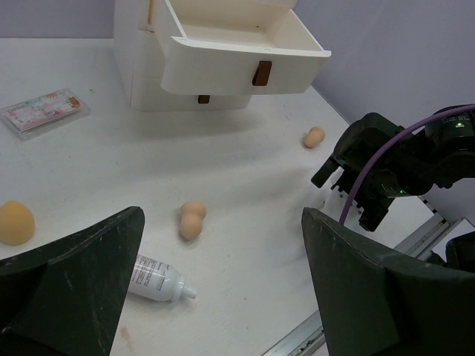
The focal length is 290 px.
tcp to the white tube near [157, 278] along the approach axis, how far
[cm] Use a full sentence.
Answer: The approach-axis offset between the TCP and the white tube near [157, 278] is 5 cm.
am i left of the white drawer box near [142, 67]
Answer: No
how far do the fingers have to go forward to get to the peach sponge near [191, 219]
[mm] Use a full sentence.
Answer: Ignoring sideways offset, the peach sponge near [191, 219] is ahead of the fingertips along the gripper's pointing direction by 142 mm.
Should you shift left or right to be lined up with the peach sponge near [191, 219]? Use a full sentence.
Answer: To grasp the peach sponge near [191, 219], the jaws have to slide left.
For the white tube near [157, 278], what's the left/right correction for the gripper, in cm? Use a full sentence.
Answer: The horizontal offset in the image from the tool tip to the white tube near [157, 278] is 8 cm left.
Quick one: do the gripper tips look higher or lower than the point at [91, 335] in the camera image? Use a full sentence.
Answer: The gripper tips are higher in the camera image.
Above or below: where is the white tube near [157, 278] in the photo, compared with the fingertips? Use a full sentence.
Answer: In the photo, the white tube near [157, 278] is below the fingertips.
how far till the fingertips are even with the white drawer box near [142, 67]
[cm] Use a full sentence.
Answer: Moving straight along its axis, the tool tip reaches the level of the white drawer box near [142, 67] after 37 cm.
